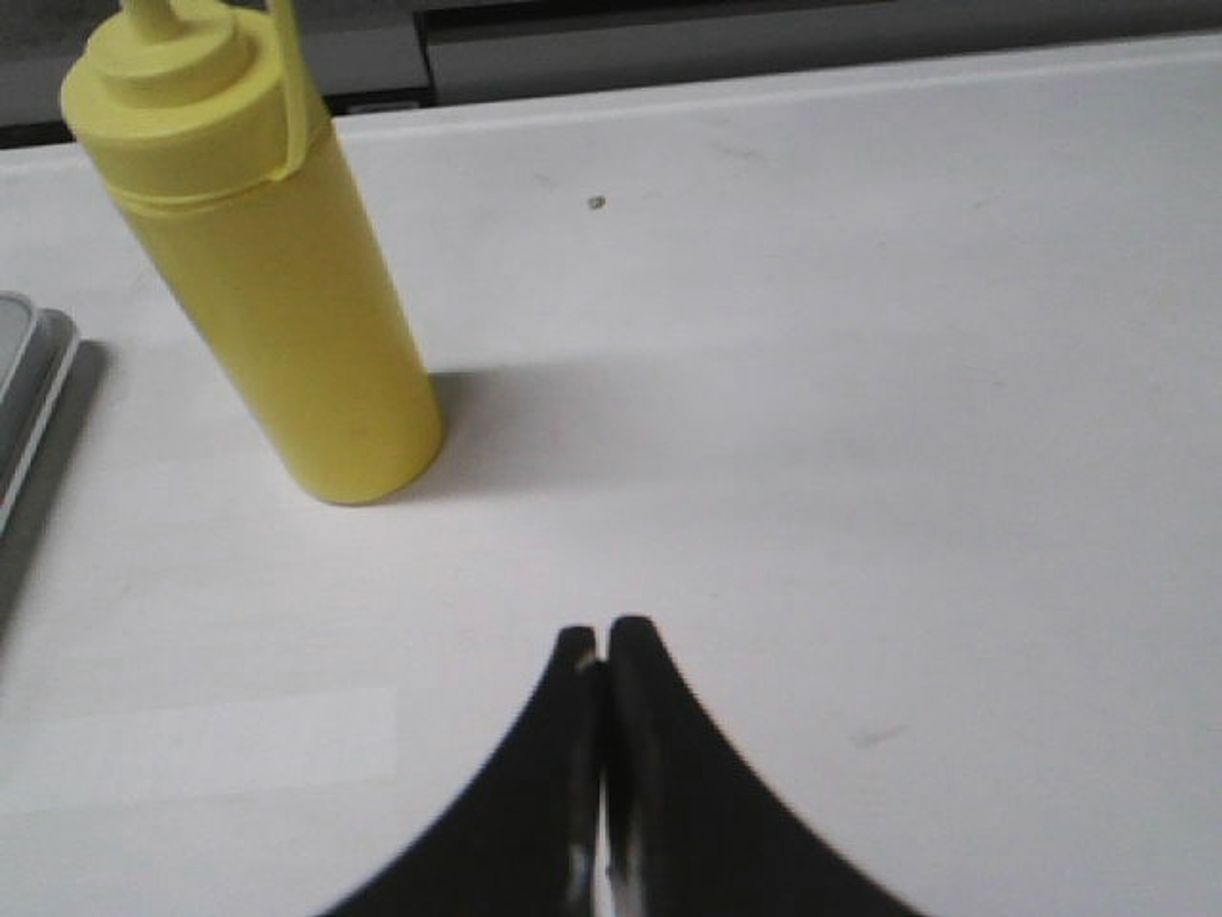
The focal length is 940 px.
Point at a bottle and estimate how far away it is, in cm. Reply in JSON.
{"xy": [188, 100], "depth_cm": 23.0}
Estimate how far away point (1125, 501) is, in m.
0.332
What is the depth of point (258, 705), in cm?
31.3
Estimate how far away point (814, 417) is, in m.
0.365
